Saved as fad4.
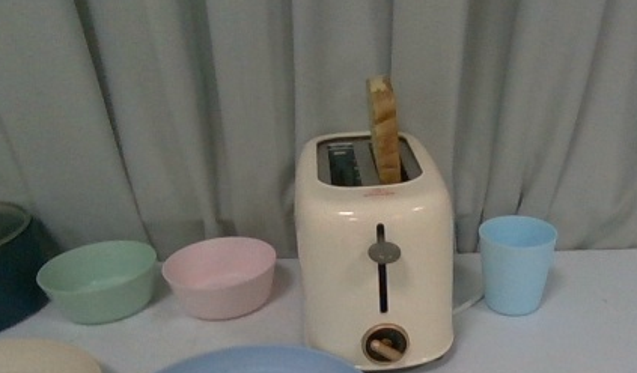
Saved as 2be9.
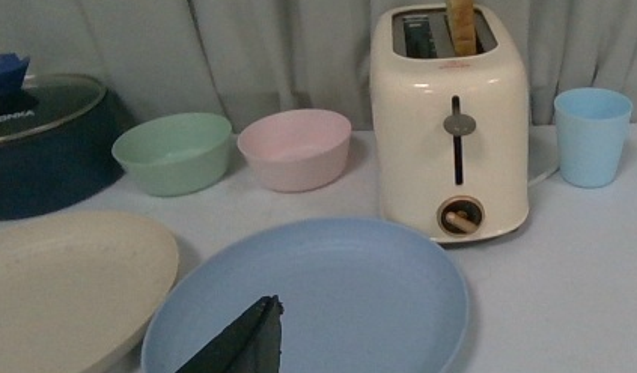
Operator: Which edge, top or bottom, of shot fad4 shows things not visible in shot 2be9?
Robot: Top
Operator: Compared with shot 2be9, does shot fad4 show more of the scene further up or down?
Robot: Up
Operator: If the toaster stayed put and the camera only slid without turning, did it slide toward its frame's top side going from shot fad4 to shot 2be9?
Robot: No
